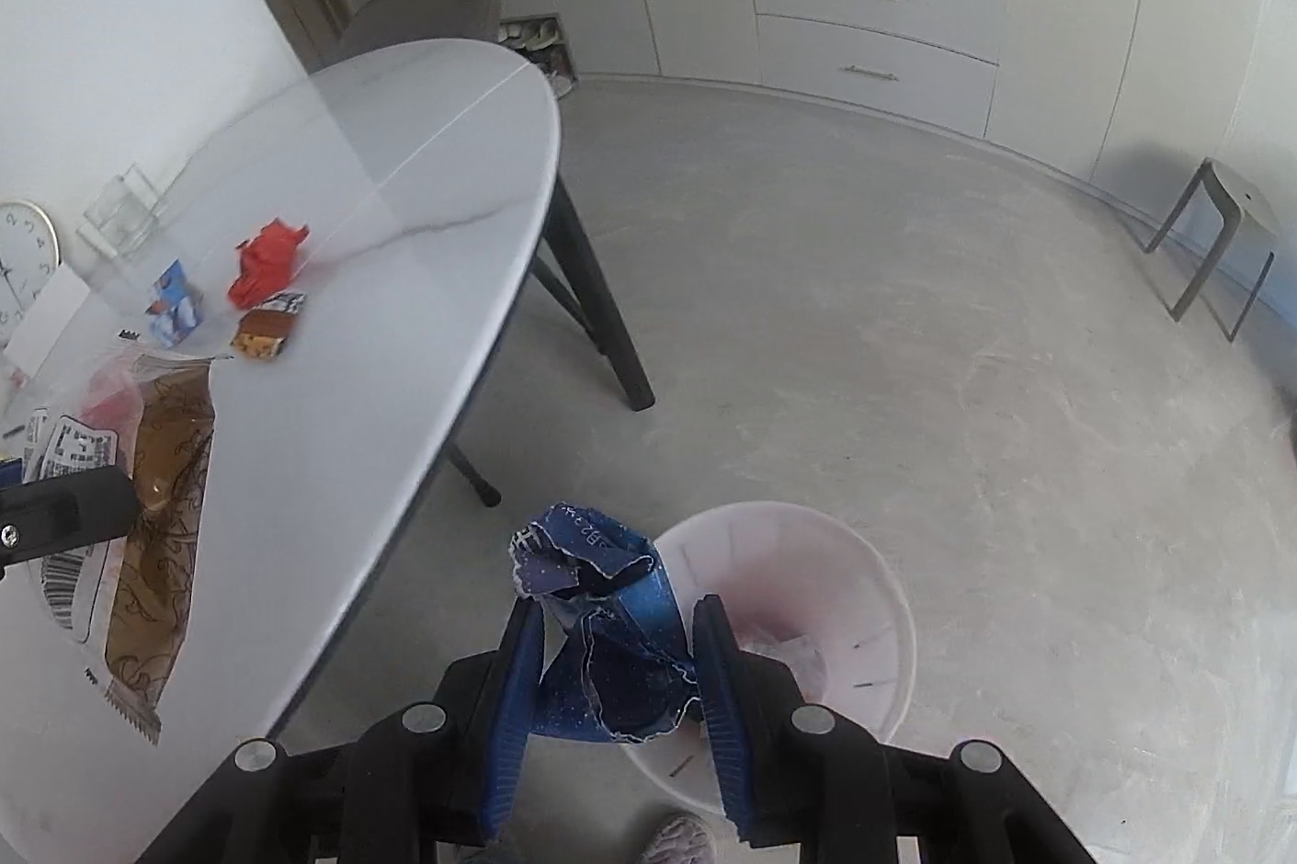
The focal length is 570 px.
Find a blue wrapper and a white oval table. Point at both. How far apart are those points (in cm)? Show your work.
Blue wrapper: pixel (608, 629), depth ≈ 11.0 cm
White oval table: pixel (434, 171), depth ≈ 41.2 cm
Gap in the image plane ≈ 32.2 cm
Depth gap = 41.2 - 11.0 = 30.2 cm
Distance = √(gap in the image plane² + depth gap²) = √(32.2² + 30.2²) = 44.1 cm
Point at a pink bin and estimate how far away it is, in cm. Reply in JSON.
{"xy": [847, 592], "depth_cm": 47.7}
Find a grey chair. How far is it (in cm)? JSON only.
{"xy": [434, 10], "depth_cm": 63.1}
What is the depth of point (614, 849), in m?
0.80
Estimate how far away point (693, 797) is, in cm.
37.4
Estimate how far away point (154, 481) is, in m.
0.10
